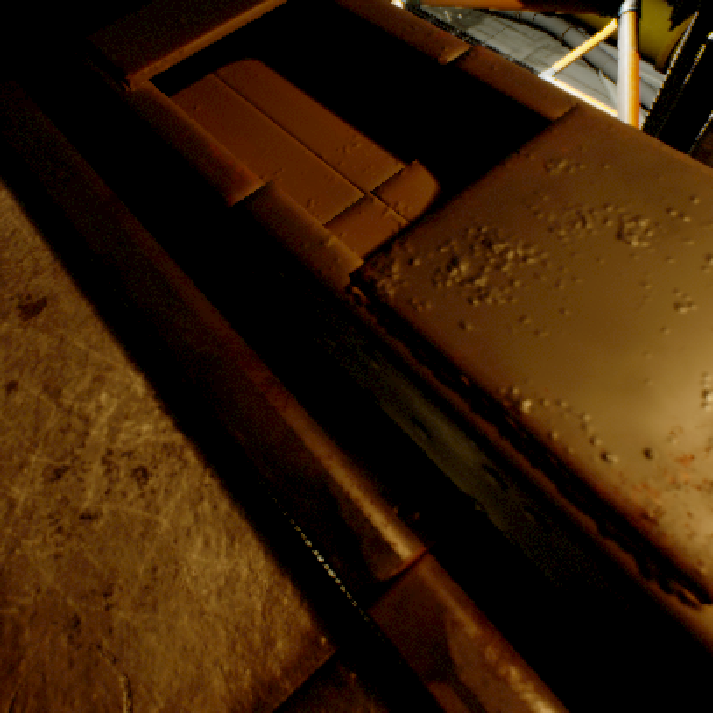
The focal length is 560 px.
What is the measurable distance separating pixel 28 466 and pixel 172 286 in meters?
0.29

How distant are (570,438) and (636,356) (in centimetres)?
13

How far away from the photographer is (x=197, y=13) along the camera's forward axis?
3.18 ft

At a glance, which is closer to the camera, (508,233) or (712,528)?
(712,528)

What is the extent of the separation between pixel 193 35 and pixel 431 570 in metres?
0.93

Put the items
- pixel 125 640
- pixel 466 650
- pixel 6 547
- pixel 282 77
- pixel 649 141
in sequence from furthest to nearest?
pixel 282 77 → pixel 649 141 → pixel 6 547 → pixel 125 640 → pixel 466 650

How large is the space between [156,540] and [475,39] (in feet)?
36.2

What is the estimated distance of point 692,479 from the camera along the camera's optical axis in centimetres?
57

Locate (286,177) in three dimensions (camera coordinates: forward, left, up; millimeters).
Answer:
(1021, 134, 339)

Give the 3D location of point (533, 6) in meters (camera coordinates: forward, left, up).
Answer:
(2.50, -0.79, 1.59)

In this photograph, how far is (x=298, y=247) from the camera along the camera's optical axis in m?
0.74

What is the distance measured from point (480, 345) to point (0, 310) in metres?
0.70

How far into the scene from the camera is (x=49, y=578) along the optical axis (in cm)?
63

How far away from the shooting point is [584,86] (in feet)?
30.4

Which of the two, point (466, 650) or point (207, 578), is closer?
point (466, 650)

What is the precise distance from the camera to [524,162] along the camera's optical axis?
0.77m

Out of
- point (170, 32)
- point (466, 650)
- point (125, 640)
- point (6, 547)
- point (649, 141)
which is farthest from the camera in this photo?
point (170, 32)

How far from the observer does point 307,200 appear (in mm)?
993

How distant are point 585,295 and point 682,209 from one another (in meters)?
0.18

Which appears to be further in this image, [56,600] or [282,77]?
[282,77]

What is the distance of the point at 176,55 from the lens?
92 centimetres

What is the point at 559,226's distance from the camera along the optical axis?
28.1 inches

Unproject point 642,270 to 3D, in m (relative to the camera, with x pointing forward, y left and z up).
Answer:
(0.68, -0.33, 0.10)
